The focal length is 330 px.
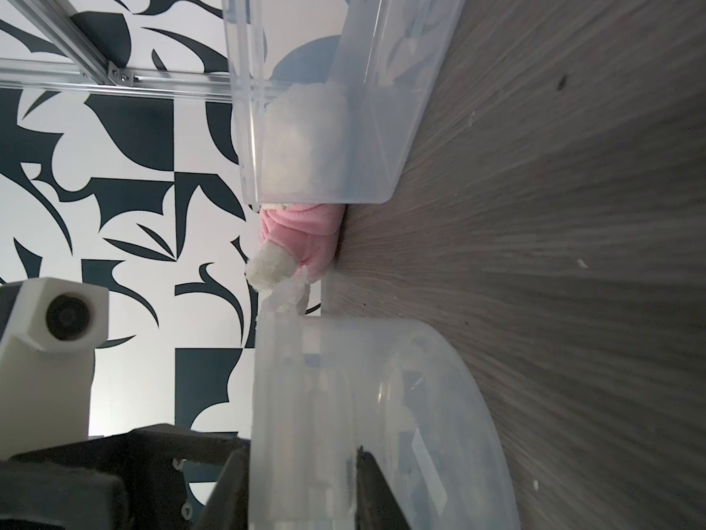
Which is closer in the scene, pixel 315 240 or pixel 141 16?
pixel 315 240

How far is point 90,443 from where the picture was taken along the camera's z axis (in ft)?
0.400

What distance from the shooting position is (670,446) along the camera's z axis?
0.072 metres

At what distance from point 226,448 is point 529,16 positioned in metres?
0.184

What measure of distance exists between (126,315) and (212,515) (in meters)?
0.676

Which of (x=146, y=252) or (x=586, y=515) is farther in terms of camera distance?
(x=146, y=252)

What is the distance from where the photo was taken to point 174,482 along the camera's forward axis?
5.36 inches

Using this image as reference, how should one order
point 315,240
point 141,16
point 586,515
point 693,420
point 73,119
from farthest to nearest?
1. point 73,119
2. point 141,16
3. point 315,240
4. point 586,515
5. point 693,420

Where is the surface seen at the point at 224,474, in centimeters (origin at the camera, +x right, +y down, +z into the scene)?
(-3.5, 5.2, 8.3)

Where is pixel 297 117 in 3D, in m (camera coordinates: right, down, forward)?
(-0.030, -0.071, 0.172)

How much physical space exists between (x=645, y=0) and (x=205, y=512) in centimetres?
14.2

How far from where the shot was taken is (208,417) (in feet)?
2.124

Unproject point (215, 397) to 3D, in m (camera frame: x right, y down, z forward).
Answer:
(-0.288, 0.257, 0.649)

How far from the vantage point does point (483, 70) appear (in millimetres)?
134

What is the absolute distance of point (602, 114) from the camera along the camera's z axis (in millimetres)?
87

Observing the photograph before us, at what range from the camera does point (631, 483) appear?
79 mm

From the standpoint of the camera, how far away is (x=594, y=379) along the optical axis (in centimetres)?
8.8

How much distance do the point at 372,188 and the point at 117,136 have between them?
621 millimetres

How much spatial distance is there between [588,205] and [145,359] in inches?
28.91

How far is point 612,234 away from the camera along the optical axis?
0.275 ft

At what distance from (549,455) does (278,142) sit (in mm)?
170

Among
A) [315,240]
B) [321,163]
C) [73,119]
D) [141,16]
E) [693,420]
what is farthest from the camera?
[73,119]

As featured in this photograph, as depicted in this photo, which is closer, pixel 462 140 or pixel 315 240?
pixel 462 140
